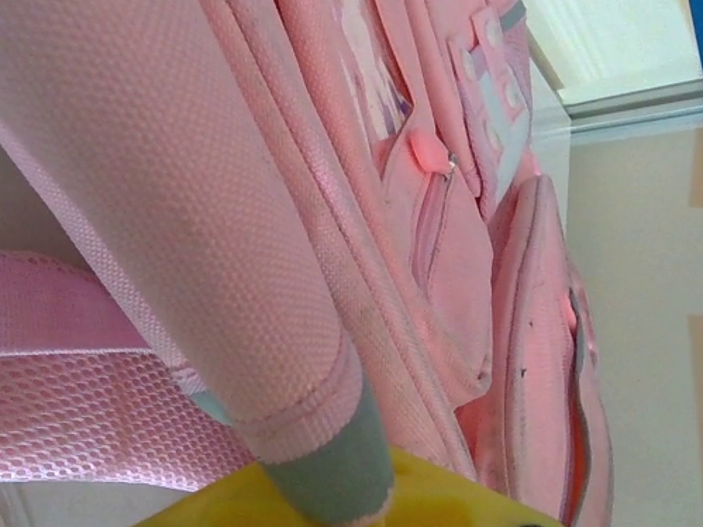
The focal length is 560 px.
Operator: What's the camera depth reading for the surface at [150, 52], in centimetres? Reply in plain English.
Robot: Looks like 5.6 cm.
Operator: Would you say the surface at [589, 278] lies more than 90 cm from where the camera is? Yes or no?
Robot: no
Operator: Report the point-to-point distance between the surface at [619, 393] and the surface at [613, 82]. Measure in centimetres. Reply in plain English.
Robot: Straight line: 35.1 cm.
Operator: please estimate depth for the surface at [613, 82]
Measure in centimetres. Reply in plain English.
Robot: Maybe 63.7 cm.
Operator: Which is closer to the camera if you compare the surface at [120, 453] and the surface at [619, 393]? Reply in plain English.
Robot: The surface at [120, 453] is closer to the camera.
